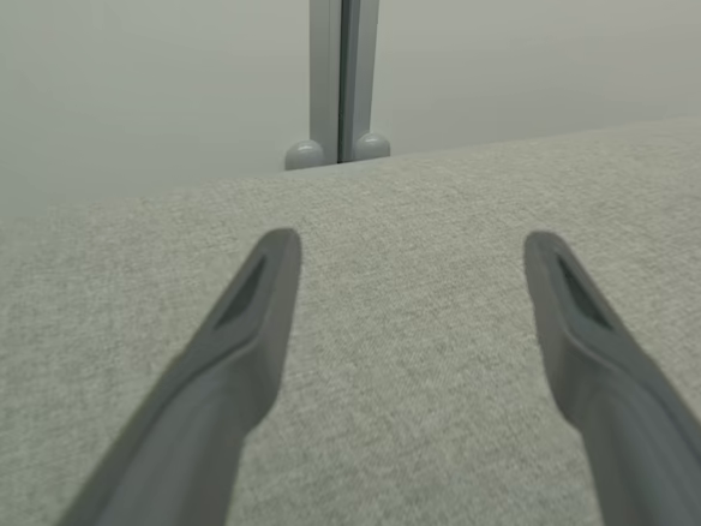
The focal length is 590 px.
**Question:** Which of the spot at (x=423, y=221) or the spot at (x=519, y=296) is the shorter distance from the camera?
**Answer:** the spot at (x=519, y=296)

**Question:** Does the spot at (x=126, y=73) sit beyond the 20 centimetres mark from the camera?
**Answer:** yes

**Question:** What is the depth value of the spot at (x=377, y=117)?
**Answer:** 58.1 centimetres

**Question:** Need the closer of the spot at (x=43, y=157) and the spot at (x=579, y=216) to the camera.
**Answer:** the spot at (x=579, y=216)

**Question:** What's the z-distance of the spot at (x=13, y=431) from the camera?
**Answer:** 15.2 centimetres

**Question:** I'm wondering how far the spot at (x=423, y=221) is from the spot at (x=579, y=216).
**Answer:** 6.5 centimetres

